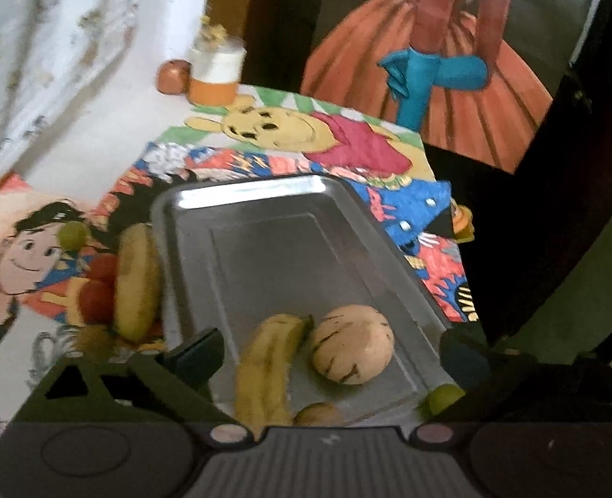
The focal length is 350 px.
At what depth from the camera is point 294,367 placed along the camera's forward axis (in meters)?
0.23

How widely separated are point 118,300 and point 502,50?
33.44 inches

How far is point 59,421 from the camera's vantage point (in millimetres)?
53

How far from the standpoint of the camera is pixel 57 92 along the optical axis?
0.957 feet

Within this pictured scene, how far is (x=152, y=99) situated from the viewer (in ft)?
1.64

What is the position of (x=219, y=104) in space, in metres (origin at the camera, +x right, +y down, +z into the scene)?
(-0.140, -0.226, 0.509)

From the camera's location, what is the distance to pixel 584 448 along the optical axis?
1.53 inches

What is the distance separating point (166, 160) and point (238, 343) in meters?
0.25

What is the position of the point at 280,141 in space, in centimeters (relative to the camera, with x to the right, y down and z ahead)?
(-3.6, -14.5, 46.1)

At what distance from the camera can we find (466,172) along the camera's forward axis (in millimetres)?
842

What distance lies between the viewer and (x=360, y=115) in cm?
58.6

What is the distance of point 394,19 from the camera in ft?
2.06

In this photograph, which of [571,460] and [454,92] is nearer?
[571,460]

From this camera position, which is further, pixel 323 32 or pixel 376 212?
pixel 323 32

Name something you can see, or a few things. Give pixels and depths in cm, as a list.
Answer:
- small brown fruit (319, 414): 18.3 cm
- steel tray (281, 241): 31.6 cm
- striped tan melon (352, 345): 20.2 cm
- banana (265, 369): 19.1 cm
- green grape (442, 398): 20.5 cm

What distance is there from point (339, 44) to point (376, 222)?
22.22 inches

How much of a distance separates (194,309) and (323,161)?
0.25 metres

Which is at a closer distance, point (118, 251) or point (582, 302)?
point (118, 251)
